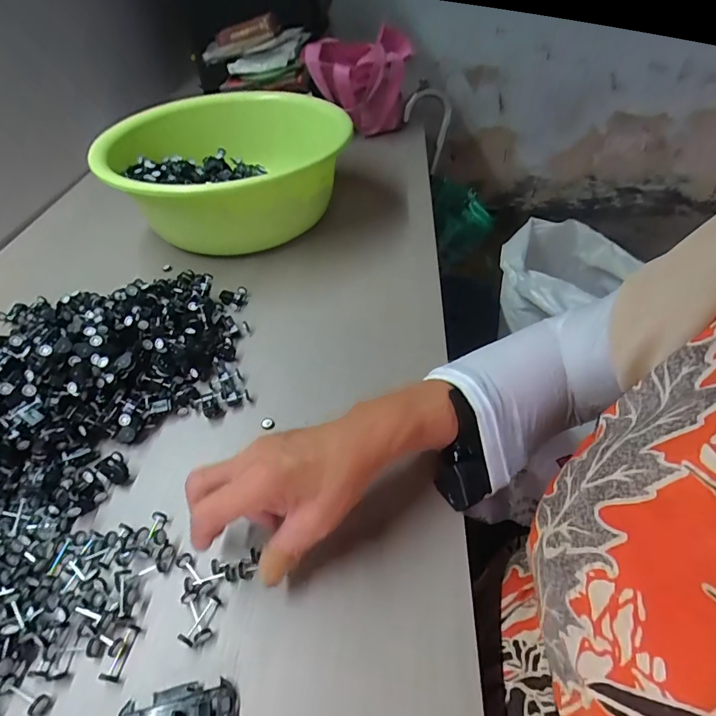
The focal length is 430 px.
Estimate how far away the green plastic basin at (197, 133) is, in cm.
59.4
